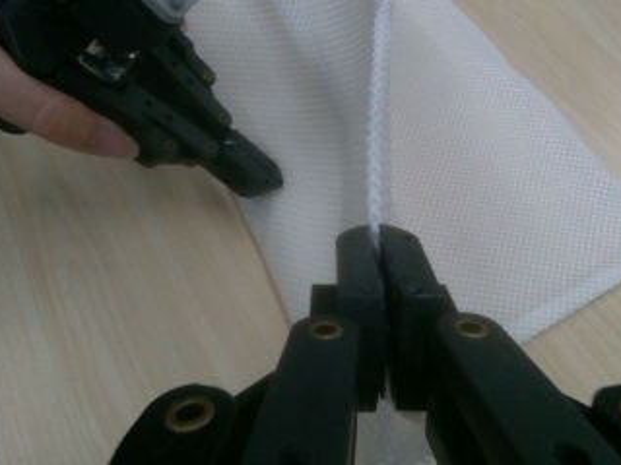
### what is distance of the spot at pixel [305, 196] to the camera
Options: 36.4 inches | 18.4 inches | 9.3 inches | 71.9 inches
9.3 inches

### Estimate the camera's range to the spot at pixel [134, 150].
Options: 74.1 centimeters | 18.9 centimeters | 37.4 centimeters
18.9 centimeters

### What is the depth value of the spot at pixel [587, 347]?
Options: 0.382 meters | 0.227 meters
0.227 meters

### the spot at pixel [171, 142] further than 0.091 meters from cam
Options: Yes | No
Yes

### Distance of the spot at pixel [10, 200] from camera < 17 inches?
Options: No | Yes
Yes

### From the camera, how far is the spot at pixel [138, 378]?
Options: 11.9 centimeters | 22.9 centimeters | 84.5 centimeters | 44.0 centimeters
22.9 centimeters

